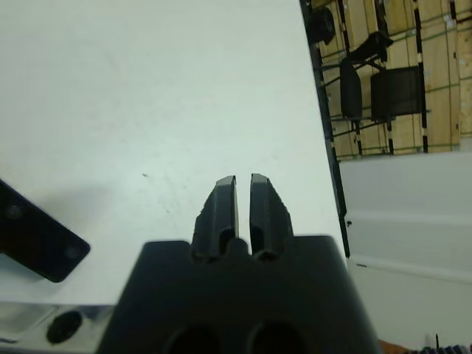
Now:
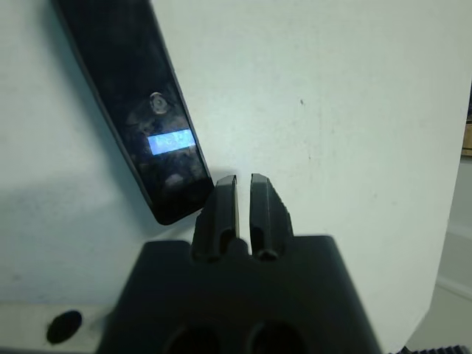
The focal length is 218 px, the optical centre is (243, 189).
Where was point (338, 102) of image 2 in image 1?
[181, 166]
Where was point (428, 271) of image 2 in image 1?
hidden
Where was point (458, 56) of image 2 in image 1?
[297, 99]
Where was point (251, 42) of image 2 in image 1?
[78, 149]
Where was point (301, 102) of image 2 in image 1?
[142, 175]
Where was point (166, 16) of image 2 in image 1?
out of view
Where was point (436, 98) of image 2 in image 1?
[284, 135]
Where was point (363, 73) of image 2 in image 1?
[200, 139]
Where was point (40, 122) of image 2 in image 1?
out of view
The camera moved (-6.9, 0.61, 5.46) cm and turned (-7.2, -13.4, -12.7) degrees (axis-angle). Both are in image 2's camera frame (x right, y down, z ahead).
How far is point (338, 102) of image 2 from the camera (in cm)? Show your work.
In image 1: (181, 166)
Lens distortion: small
Without the rotation = (181, 166) rotated by (7.2, 13.4, 12.7) degrees = (242, 132)
Disparity in x = 242 - 338 = -96 px
Pixels from centre = 242 - 243 = -1 px
Depth = (focal length * move right - pixels from centre * move ahead) / disparity = (218 * (-6.9) - (-1) * 5.46) / (-96) = (-1504.2 - (-5.46)) / (-96) = -1498.74 / (-96) = 15.6 cm
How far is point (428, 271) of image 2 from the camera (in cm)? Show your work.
In image 1: hidden, so can't triangulate
Estimated depth ≈ 42.4 cm
